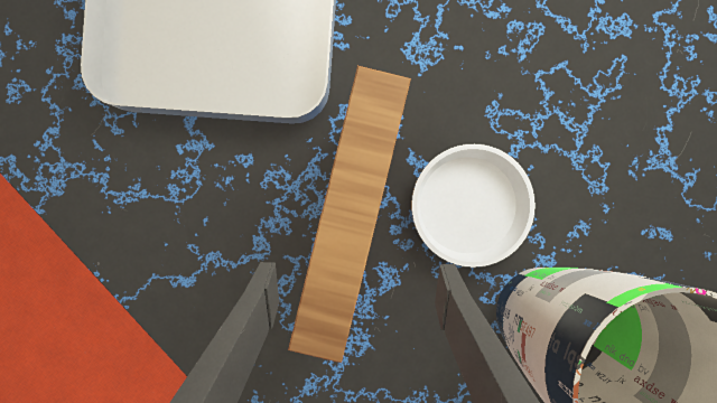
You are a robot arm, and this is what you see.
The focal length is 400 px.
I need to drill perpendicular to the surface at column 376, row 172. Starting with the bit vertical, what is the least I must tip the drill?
0°

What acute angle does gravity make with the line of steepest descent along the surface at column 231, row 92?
90°

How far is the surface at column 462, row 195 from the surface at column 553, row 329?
130 mm

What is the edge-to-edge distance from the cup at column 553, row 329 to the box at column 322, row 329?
103 mm

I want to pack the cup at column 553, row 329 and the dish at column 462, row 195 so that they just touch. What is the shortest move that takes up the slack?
19 mm

